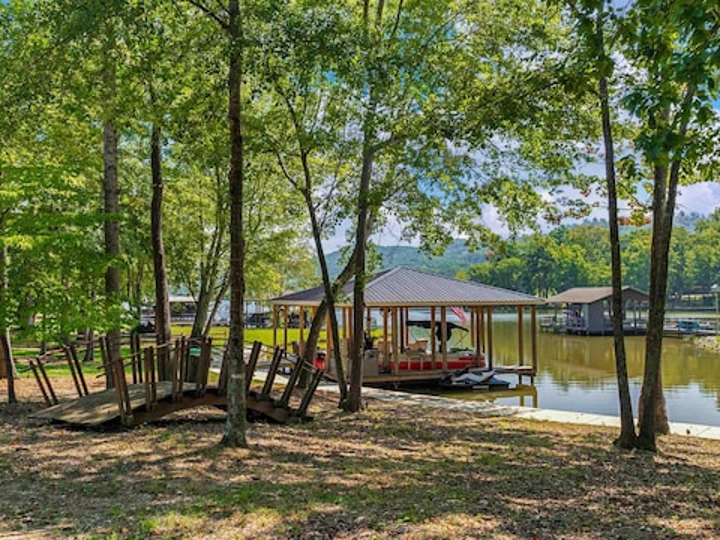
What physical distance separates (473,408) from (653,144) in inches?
381

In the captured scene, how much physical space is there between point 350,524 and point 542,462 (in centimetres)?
357

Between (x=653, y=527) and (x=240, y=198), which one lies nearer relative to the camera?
(x=653, y=527)

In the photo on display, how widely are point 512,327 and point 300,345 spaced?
3910 centimetres

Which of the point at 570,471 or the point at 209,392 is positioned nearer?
the point at 570,471

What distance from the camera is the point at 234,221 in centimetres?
748

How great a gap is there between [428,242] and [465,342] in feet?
114

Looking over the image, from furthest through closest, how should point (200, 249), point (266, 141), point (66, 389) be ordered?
point (200, 249), point (66, 389), point (266, 141)

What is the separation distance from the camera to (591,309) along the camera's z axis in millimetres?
43252

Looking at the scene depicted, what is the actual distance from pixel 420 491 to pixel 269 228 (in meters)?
14.7

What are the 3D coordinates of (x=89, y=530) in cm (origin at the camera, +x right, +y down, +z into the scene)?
(-181, 174, 463)

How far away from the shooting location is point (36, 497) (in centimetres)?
538

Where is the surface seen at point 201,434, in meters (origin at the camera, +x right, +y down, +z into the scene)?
(-1.92, 1.99, 8.42)

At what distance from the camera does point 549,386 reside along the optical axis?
20.3 m

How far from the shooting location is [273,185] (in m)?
18.4

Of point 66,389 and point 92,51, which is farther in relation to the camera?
point 66,389

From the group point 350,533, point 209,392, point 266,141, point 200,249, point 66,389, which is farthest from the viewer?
point 200,249

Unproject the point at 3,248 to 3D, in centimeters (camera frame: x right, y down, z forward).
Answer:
(-523, -32, 1018)

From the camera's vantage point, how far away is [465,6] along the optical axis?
11504 mm

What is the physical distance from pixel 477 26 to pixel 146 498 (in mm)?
9109

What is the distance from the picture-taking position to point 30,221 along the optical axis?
9739 mm

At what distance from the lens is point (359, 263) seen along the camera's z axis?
12430 millimetres

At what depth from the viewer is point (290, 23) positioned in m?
7.55
